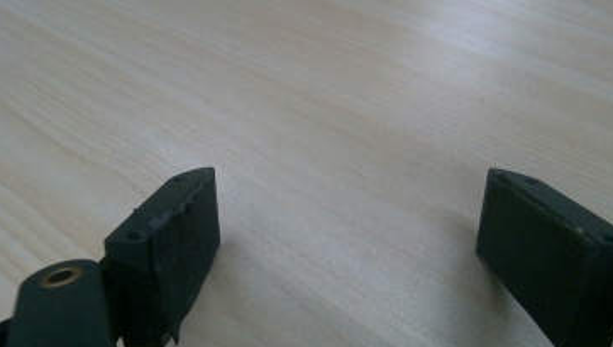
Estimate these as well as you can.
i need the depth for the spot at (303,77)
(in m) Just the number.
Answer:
0.141
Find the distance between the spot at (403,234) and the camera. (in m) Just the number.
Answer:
0.106
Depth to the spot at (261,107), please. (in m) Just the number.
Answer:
0.133
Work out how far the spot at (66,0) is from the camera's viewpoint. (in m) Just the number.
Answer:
0.172
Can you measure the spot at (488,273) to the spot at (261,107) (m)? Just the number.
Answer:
0.090
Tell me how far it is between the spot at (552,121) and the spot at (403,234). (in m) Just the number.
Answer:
0.072
